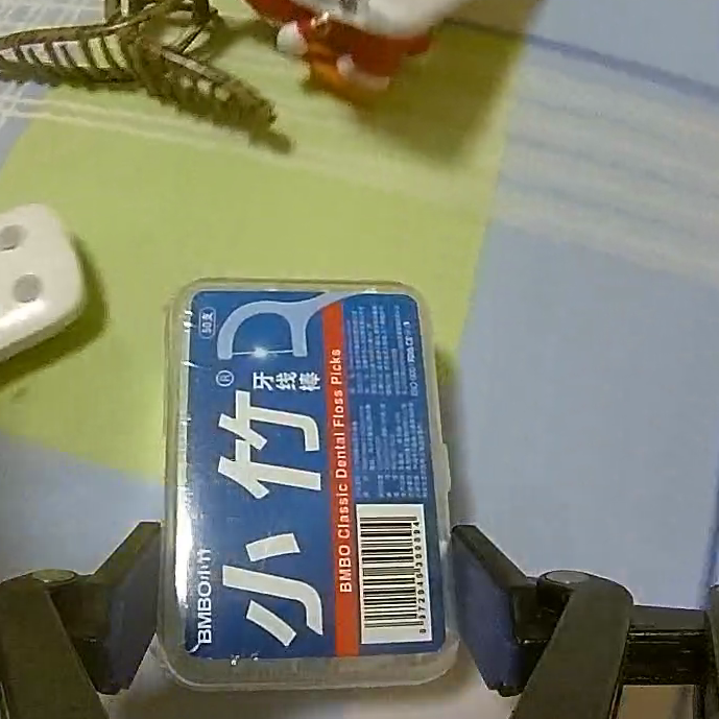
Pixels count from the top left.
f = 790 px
Scanning the photo from its left edge to its right, does the centre come before or after the white remote control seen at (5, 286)?
after
Say the white remote control is blown rightward. Does it drift toward the middle or the edge of the image?
the middle
